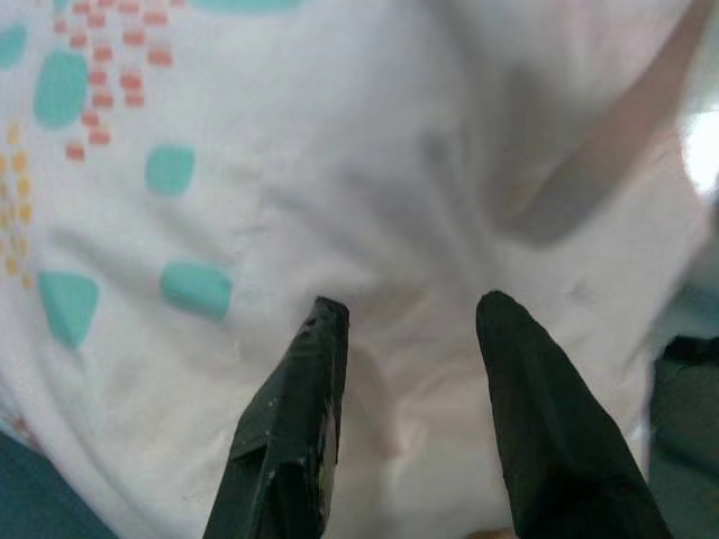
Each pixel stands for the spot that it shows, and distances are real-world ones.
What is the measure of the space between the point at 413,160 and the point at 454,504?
4.07 inches

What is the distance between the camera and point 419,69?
108 millimetres

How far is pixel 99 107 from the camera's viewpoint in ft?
0.426

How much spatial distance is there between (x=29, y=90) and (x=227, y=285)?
97 millimetres

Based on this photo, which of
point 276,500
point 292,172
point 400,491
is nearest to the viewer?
point 276,500

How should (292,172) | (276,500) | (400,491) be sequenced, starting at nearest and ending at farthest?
(276,500), (292,172), (400,491)

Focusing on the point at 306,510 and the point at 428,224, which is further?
the point at 428,224

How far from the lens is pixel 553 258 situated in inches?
6.88

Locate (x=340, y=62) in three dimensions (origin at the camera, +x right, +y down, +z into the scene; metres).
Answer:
(-0.006, -0.049, 0.107)

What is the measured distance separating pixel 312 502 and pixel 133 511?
0.096 metres

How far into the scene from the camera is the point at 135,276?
0.418 ft

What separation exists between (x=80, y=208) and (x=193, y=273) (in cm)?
4.1

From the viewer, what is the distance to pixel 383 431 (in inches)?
5.46

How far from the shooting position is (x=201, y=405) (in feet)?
0.412

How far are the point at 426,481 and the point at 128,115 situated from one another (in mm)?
138

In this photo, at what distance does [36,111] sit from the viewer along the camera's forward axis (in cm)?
14.1

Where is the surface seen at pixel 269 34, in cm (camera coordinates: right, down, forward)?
(-2.4, -5.9, 11.3)

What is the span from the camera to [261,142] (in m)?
0.115

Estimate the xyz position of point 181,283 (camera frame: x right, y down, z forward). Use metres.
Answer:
(-0.050, 0.004, 0.124)

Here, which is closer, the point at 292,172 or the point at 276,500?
the point at 276,500

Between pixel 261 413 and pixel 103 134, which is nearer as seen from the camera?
pixel 261 413

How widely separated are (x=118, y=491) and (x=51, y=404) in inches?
1.40

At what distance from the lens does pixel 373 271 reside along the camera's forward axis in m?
0.119
